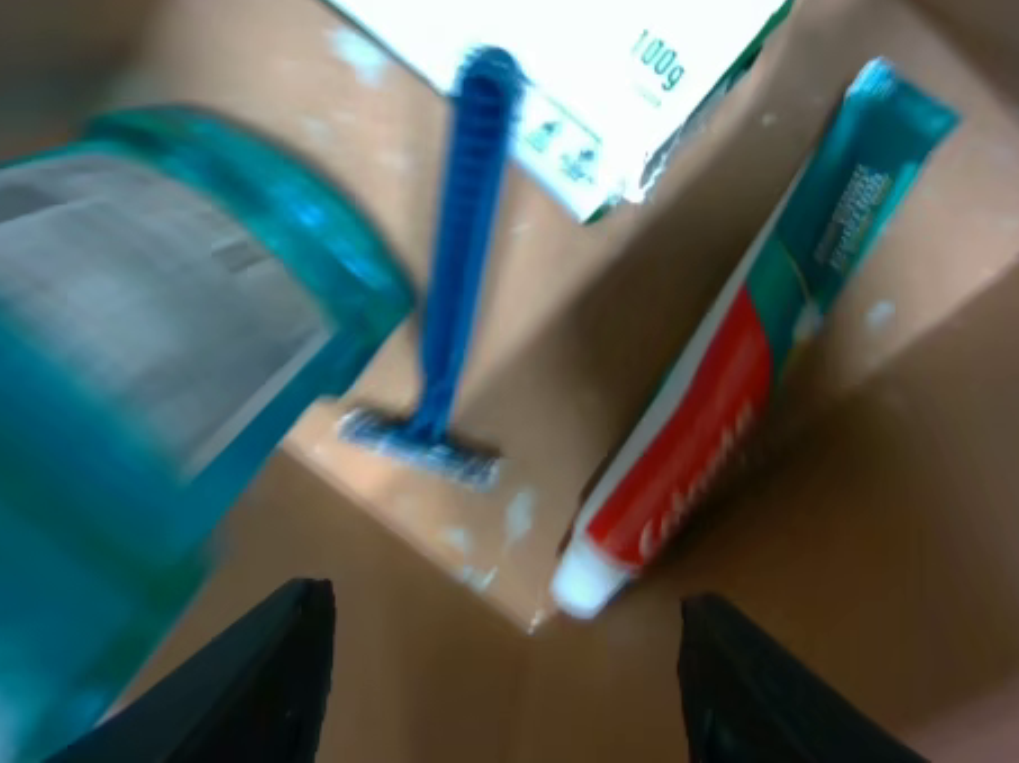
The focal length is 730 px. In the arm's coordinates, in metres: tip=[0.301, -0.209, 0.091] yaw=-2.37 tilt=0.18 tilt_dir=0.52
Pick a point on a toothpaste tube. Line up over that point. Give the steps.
Toothpaste tube: at (891, 122)
Where the gripper would land: (565, 341)
Error right in the image ≈ 0.064 m
Error up in the image ≈ 0.055 m
Image right, in the arm's axes = (cos(yaw), sin(yaw)) = (cos(-2.37), sin(-2.37)) = (-0.717, -0.697)
Image up, in the arm's axes = (-sin(yaw), cos(yaw)) = (0.697, -0.717)
Move = error right · image right + error up · image up = 0.064 · (-0.717, -0.697) + 0.055 · (0.697, -0.717) = (-0.008, -0.084) m
Goal = tip + move = (0.301, -0.209) + (-0.008, -0.084) = (0.293, -0.293) m
Length of the move = √((-0.008)² + (-0.084)²) = 0.084 m
Already lined up (within 0.02 m)? 0.084 ≥ 0.02, so no
